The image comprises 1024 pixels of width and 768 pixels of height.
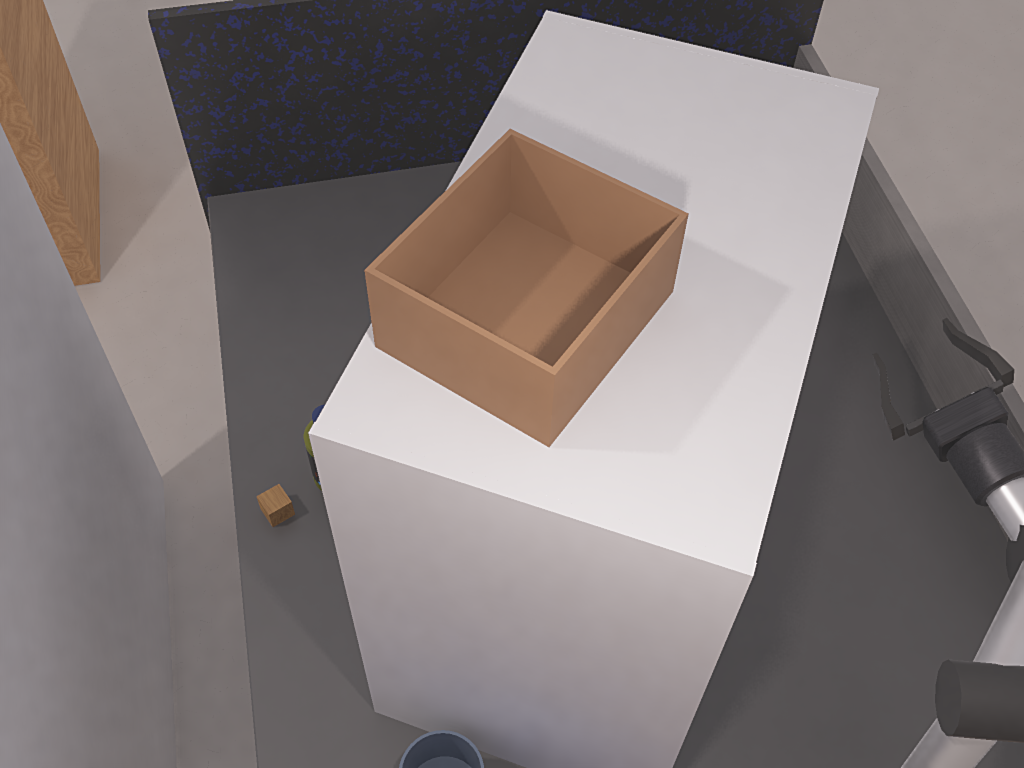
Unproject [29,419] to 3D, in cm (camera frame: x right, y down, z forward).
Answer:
(-61.3, 4.5, 142.9)

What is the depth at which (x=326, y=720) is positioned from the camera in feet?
4.011

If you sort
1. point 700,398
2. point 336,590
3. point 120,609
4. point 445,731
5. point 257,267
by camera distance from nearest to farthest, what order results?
point 700,398
point 445,731
point 336,590
point 257,267
point 120,609

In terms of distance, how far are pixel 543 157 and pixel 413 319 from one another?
0.556ft

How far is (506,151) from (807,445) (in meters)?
0.751

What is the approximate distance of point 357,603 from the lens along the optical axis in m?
0.999

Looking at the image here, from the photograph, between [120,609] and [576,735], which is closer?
[576,735]

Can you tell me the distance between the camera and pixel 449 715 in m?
1.151

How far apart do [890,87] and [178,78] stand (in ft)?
7.097

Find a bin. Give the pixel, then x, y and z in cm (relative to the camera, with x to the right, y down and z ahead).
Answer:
(525,283), at (1.0, -7.7, 86.2)

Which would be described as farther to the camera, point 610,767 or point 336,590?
point 336,590

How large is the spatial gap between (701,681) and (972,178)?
233.8cm

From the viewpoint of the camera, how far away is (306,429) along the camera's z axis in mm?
1329

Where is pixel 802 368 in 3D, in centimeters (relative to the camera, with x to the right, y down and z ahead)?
(21.2, -1.1, 82.2)

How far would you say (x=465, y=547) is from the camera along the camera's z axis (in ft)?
2.742

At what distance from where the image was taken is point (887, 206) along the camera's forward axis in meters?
1.517

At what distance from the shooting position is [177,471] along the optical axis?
2.302 meters

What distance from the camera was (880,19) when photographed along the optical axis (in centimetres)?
322.0
